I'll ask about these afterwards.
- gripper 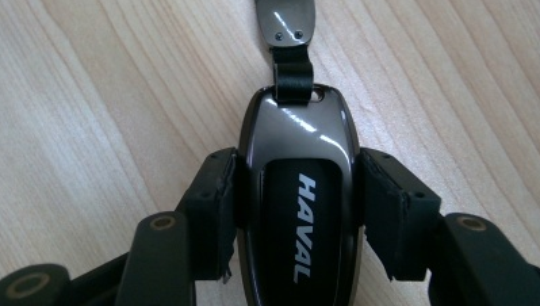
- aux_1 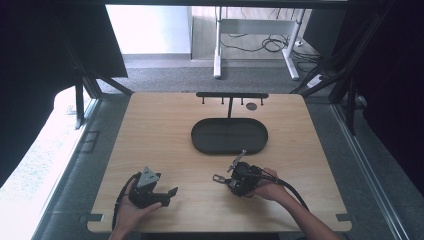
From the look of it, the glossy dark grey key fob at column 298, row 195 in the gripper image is 8.1 cm from the camera.
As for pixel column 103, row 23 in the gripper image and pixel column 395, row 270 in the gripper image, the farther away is pixel column 103, row 23 in the gripper image.
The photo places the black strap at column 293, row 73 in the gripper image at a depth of 7.6 cm.
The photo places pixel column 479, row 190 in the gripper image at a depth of 10.9 cm.
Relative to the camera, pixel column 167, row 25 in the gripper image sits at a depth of 11.1 cm.
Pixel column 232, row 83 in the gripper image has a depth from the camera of 11.1 cm.
